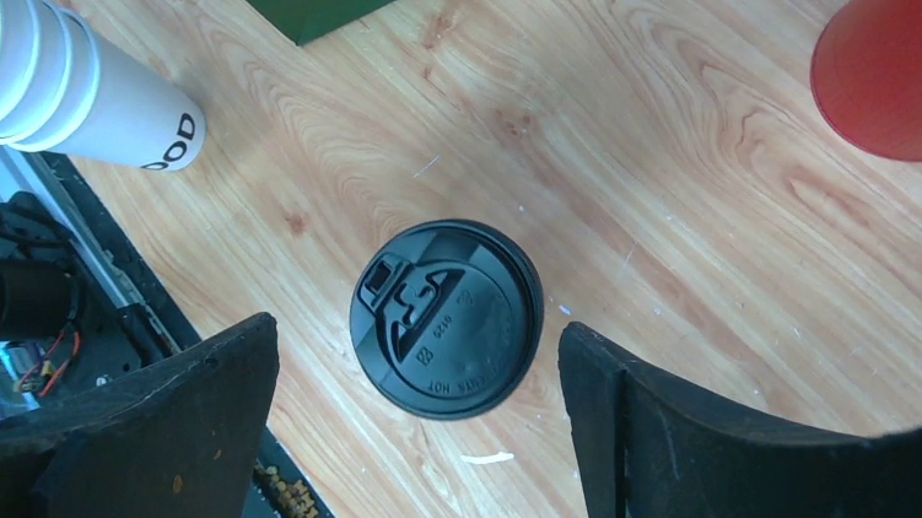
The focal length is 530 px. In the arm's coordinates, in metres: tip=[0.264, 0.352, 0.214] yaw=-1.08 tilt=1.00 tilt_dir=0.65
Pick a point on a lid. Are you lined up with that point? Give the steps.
Lid: pixel (448, 303)
Where the gripper would land if it went straight down: (469, 323)
Offset right in the image ≈ -0.009 m
Offset up in the image ≈ 0.008 m
Image right, in the arm's axes = (cos(yaw), sin(yaw)) = (cos(-1.08), sin(-1.08)) = (0.471, -0.882)
Image up, in the arm's axes = (-sin(yaw), cos(yaw)) = (0.882, 0.471)
Move = offset right · image right + offset up · image up = -0.009 · (0.471, -0.882) + 0.008 · (0.882, 0.471) = (0.003, 0.012) m
Target = tip + move = (0.264, 0.352) + (0.003, 0.012) = (0.267, 0.364) m
Length of the move = √(0.003² + 0.012²) = 0.012 m
Lined up (within 0.02 m)? 0.012 < 0.02, so yes
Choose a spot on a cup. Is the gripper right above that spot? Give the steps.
Cup: pixel (47, 88)
Where the gripper would land if it went straight down: (469, 323)
Offset right in the image ≈ -0.225 m
Offset up in the image ≈ 0.125 m
Image right, in the arm's axes = (cos(yaw), sin(yaw)) = (cos(-1.08), sin(-1.08)) = (0.471, -0.882)
Image up, in the arm's axes = (-sin(yaw), cos(yaw)) = (0.882, 0.471)
Move = offset right · image right + offset up · image up = -0.225 · (0.471, -0.882) + 0.125 · (0.882, 0.471) = (0.004, 0.257) m
Target = tip + move = (0.264, 0.352) + (0.004, 0.257) = (0.268, 0.609) m
Length of the move = √(0.004² + 0.257²) = 0.257 m
Lined up (within 0.02 m)? 0.257 ≥ 0.02, so no
